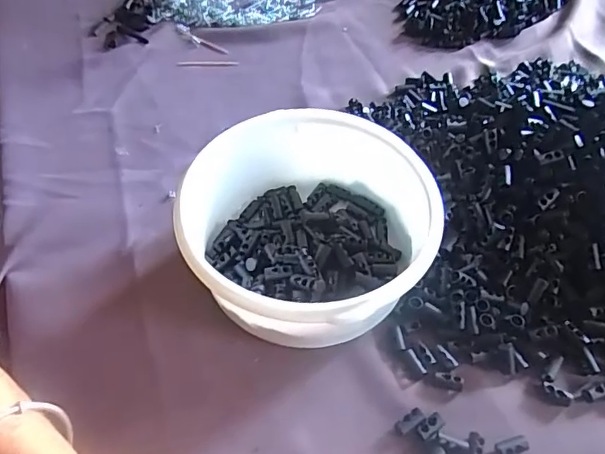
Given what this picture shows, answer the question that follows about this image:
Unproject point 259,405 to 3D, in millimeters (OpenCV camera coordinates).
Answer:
(-26, 110, 312)

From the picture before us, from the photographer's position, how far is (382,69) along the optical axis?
20.07 inches

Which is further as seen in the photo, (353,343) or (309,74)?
(309,74)

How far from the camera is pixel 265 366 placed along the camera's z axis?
326 millimetres

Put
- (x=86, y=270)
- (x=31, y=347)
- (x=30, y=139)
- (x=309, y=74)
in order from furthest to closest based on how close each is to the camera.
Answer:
1. (x=309, y=74)
2. (x=30, y=139)
3. (x=86, y=270)
4. (x=31, y=347)

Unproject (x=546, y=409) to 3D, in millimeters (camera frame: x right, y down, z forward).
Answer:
(152, 114, 312)

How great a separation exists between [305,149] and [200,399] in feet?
0.63

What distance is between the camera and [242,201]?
0.40 metres

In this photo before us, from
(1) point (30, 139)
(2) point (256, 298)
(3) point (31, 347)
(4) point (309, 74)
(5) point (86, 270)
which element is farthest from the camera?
(4) point (309, 74)

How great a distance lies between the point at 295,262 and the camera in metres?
0.33

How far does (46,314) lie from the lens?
0.34m

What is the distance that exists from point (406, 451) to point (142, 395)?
0.16 m

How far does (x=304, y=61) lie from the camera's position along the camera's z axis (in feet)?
1.68

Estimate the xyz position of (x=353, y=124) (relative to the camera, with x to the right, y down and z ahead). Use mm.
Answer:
(37, -73, 358)

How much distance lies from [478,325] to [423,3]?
0.39 meters

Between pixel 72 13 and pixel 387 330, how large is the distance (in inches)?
19.46

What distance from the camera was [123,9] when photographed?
56.3 centimetres

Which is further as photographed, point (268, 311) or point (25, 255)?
point (25, 255)

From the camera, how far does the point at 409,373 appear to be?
32.3 centimetres

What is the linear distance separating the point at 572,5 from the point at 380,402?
0.51 metres

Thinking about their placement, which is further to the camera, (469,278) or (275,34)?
(275,34)

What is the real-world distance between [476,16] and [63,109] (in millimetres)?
428

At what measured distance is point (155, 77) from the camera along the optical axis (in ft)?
1.64
